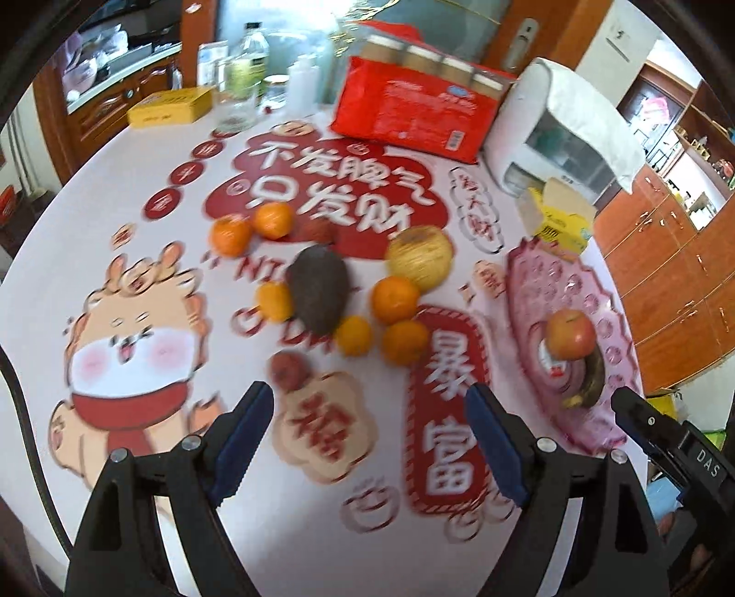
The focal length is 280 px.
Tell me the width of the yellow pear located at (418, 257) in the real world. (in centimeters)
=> ~6.6 cm
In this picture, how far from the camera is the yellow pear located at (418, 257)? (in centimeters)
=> ~25.4 cm
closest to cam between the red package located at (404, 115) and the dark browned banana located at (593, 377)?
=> the dark browned banana
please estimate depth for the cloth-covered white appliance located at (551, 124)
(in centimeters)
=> ~32.3 cm
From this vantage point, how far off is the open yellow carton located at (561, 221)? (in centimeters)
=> ~38.9 cm
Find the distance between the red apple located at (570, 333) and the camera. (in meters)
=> ~0.265 m
